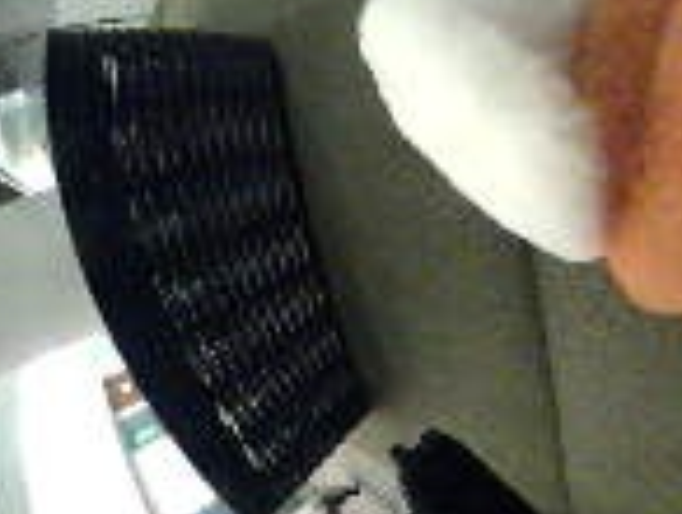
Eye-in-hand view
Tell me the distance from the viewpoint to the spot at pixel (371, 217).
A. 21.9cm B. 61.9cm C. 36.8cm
A
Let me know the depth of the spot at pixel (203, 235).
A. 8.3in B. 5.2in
A
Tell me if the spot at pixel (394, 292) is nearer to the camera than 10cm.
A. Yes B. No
B
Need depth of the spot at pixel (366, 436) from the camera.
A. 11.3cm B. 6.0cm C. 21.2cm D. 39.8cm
D
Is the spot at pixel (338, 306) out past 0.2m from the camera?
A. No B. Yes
B
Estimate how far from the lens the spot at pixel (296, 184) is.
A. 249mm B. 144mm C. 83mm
A
